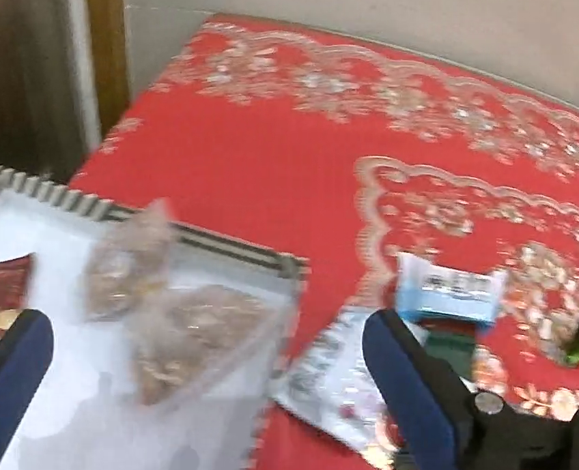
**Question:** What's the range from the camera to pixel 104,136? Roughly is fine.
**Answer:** Measured from the camera, pixel 104,136 is 70 centimeters away.

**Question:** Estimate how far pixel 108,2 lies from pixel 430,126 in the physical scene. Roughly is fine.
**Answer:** The distance from pixel 430,126 to pixel 108,2 is 52 centimeters.

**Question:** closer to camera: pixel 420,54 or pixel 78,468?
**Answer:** In the depth comparison of pixel 420,54 and pixel 78,468, the closer one is pixel 78,468.

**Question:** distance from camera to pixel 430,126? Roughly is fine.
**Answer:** Seen from the camera, pixel 430,126 lies at a depth of 45 centimeters.

